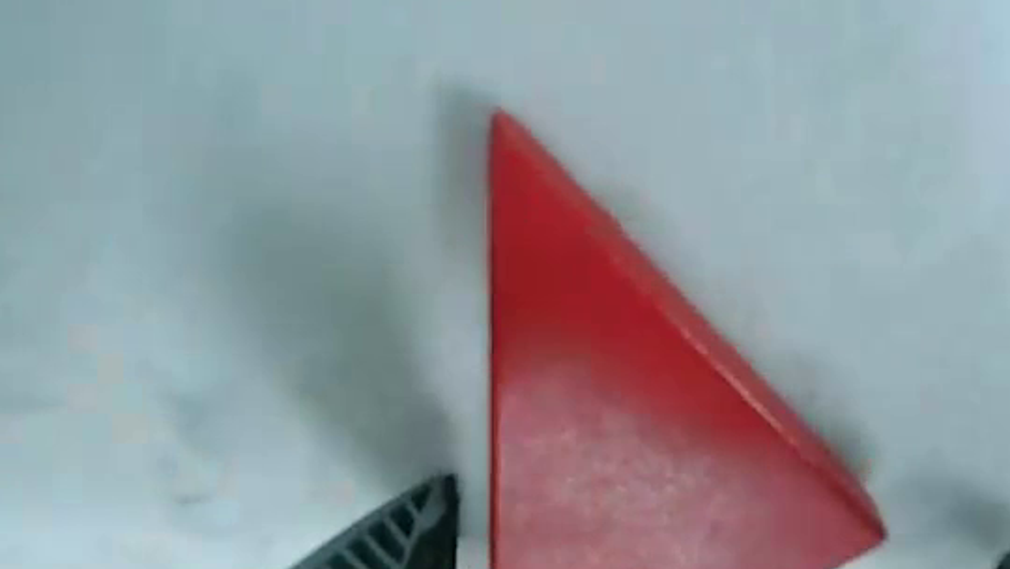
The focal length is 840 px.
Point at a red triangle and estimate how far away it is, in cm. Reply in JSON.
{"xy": [633, 468], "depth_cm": 10.4}
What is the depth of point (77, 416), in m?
0.111
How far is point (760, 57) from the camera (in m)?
0.081
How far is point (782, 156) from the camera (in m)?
0.086
